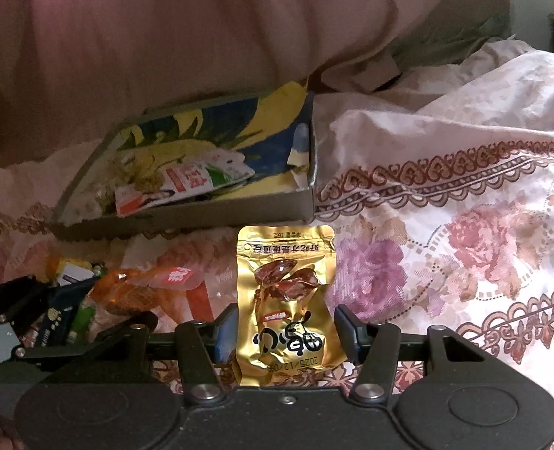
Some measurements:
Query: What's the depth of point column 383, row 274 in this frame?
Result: Approximately 20.6 cm.
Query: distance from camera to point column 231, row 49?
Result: Approximately 45.1 cm.
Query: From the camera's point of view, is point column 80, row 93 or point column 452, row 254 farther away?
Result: Point column 80, row 93.
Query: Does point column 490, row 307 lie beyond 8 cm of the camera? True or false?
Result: True.
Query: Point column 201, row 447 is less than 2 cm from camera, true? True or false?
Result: False.
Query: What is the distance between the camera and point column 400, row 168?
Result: Approximately 26.9 cm.
